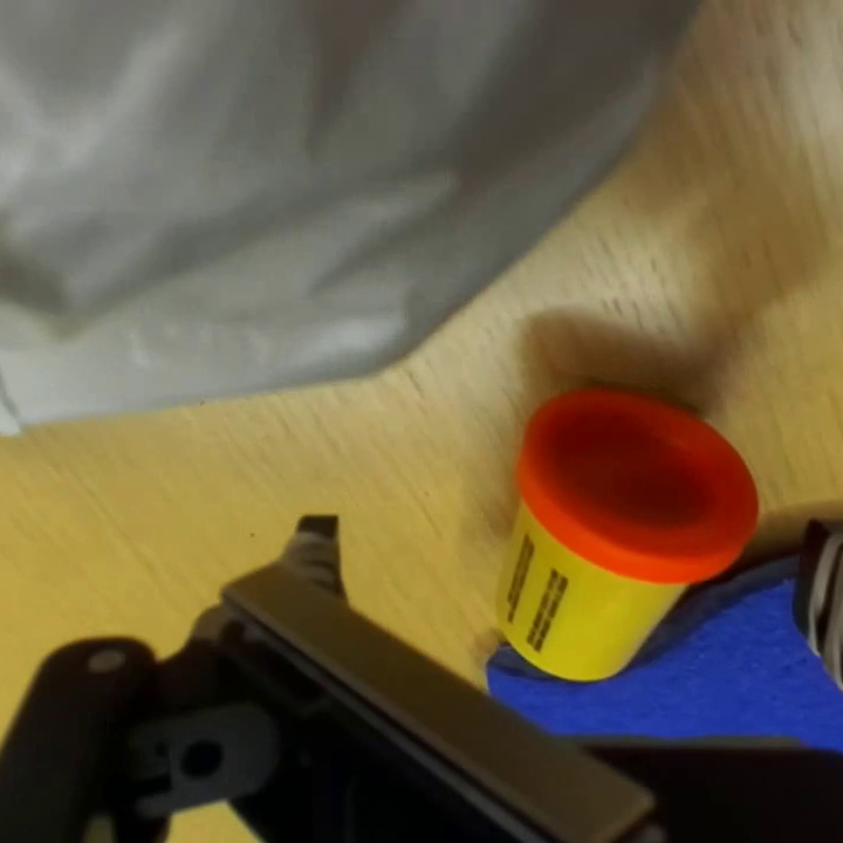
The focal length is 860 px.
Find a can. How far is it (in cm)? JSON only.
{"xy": [637, 516], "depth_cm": 17.2}
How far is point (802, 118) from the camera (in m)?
0.163
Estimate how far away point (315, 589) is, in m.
0.124
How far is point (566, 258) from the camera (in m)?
0.183
